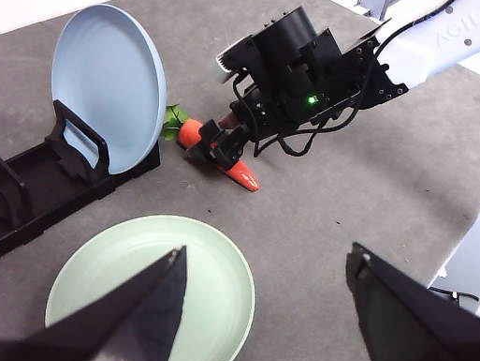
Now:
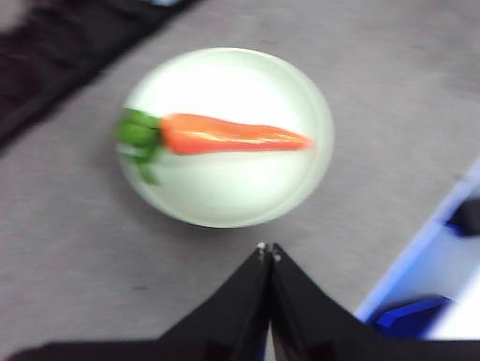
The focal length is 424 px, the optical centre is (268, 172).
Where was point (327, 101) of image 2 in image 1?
[257, 268]
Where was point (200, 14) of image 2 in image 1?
[146, 181]
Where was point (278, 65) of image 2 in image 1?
[213, 233]
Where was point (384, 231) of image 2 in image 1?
out of view
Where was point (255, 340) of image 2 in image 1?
on the gripper
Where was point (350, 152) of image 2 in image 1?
[276, 320]
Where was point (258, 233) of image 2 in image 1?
out of view
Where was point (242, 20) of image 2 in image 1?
[184, 188]
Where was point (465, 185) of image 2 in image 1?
hidden
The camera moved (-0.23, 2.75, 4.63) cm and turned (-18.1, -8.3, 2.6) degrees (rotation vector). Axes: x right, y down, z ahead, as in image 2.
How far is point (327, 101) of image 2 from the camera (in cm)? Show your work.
Match in image 1: (257, 268)
Lens distortion: small
Without the rotation = (257, 268) rotated by (18.1, 8.3, -2.6) degrees = (320, 131)
Disparity in y = 131 - 101 = 30 px
Pixels from centre = 131 - 172 = -41 px
Depth = (focal length * move down - pixels from centre * move ahead) / disparity = (424 * 2.75 - (-41) * 4.63) / 30 = (1166 - (-189.83)) / 30 = 1355.83 / 30 = 45.2 cm
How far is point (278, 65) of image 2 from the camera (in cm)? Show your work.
Match in image 1: (213, 233)
Lens distortion: small
Without the rotation = (213, 233) rotated by (18.1, 8.3, -2.6) degrees = (275, 99)
Disparity in y = 99 - 65 = 34 px
Pixels from centre = 99 - 172 = -73 px
Depth = (focal length * move down - pixels from centre * move ahead) / disparity = (424 * 2.75 - (-73) * 4.63) / 34 = (1166 - (-337.99)) / 34 = 1503.99 / 34 = 44.2 cm
